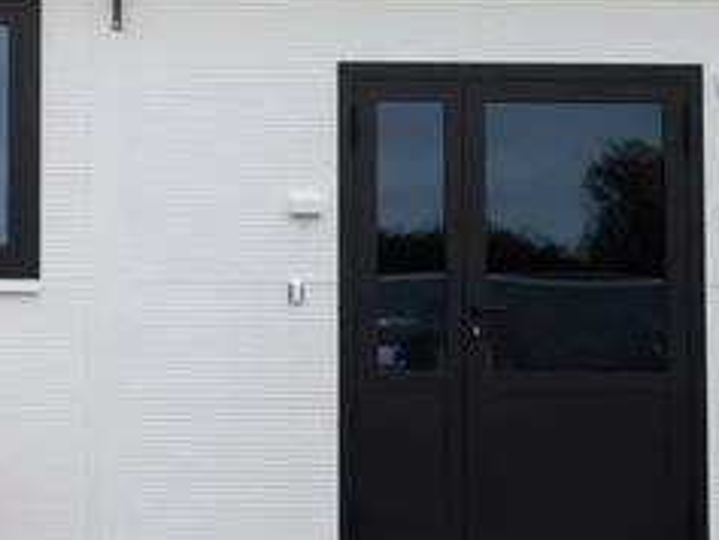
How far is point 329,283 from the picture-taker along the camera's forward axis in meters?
7.28

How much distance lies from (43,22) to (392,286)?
1672mm

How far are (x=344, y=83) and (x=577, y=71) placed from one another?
35.4 inches

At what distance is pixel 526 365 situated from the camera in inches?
292

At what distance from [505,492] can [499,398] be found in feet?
1.16

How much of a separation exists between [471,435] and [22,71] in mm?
2198

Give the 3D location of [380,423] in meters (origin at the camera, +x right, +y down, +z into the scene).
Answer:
(0.08, 0.58, 7.34)

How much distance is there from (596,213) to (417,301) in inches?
30.4

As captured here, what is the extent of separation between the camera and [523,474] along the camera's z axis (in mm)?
7404

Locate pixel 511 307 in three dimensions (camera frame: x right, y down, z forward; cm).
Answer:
(57, 14, 742)

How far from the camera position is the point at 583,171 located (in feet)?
24.5

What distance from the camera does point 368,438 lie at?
733 cm

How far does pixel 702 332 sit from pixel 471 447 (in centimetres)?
98

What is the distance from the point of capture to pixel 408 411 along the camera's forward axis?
290 inches

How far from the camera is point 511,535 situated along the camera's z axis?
7.39 metres

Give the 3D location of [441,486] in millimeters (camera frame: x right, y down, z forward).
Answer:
(304, 818, 7358)

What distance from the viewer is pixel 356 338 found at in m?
7.31

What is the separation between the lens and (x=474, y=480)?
24.2 feet
